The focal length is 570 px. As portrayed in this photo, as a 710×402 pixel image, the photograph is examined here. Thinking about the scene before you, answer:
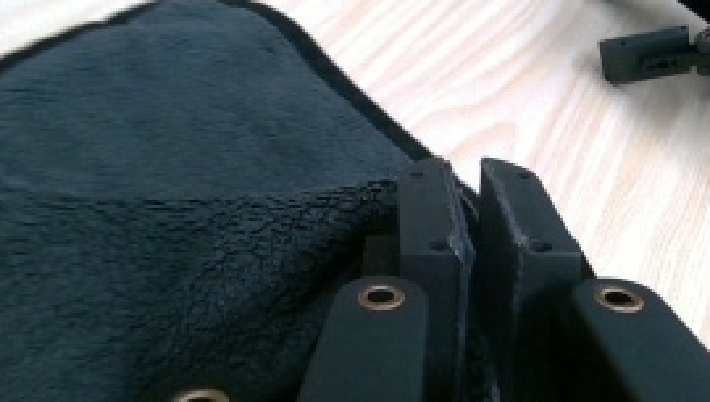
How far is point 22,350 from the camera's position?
140 millimetres

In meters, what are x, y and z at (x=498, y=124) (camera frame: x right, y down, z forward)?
(0.060, -0.032, 0.234)

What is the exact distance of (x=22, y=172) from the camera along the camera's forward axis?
162mm

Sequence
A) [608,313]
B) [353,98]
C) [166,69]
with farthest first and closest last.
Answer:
[353,98]
[166,69]
[608,313]

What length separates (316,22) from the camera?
235mm

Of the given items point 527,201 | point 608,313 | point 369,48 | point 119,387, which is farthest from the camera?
point 369,48

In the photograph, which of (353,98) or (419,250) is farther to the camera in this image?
(353,98)

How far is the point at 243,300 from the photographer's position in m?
0.15

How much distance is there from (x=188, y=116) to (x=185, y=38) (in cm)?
3.3

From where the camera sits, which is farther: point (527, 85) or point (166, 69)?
point (527, 85)

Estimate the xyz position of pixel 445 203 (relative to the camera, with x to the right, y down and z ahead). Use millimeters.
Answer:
(15, 0, 92)

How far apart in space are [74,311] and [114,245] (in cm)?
1.8

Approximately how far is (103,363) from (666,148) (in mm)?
251

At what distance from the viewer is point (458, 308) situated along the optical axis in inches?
3.20

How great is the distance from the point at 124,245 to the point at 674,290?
0.19m

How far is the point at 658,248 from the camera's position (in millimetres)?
223

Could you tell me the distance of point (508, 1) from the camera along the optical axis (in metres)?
0.29

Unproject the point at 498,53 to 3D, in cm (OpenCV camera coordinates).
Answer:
(6.8, -7.0, 26.3)

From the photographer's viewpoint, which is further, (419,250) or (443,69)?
(443,69)

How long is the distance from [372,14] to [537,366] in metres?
0.20

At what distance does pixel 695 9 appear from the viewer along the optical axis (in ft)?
1.15

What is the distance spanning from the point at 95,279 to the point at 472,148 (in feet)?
0.46

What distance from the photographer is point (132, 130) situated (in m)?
0.18
